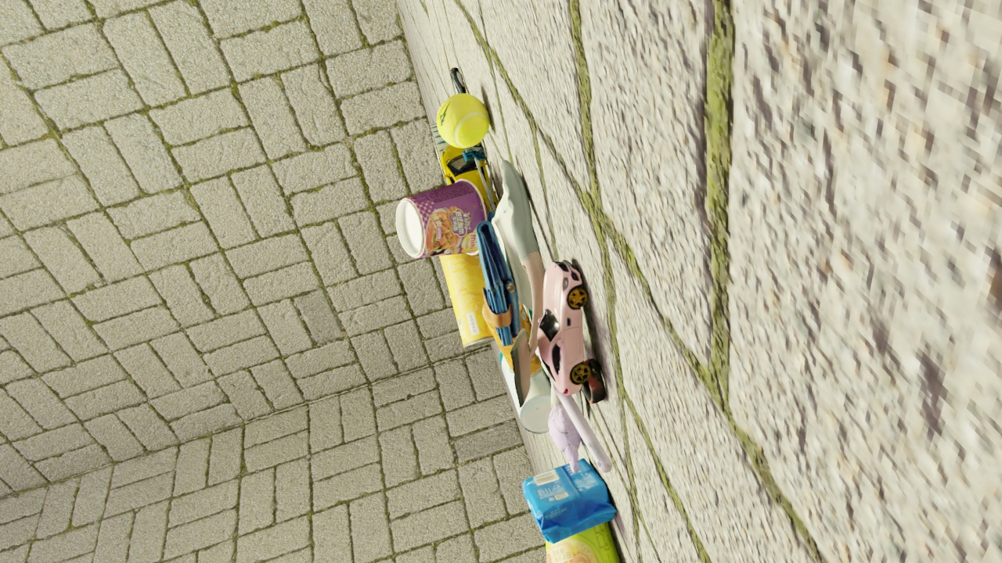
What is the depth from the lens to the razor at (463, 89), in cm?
105.3
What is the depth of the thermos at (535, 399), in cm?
117.0
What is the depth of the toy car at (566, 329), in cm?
62.6
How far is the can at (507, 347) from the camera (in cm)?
105.0
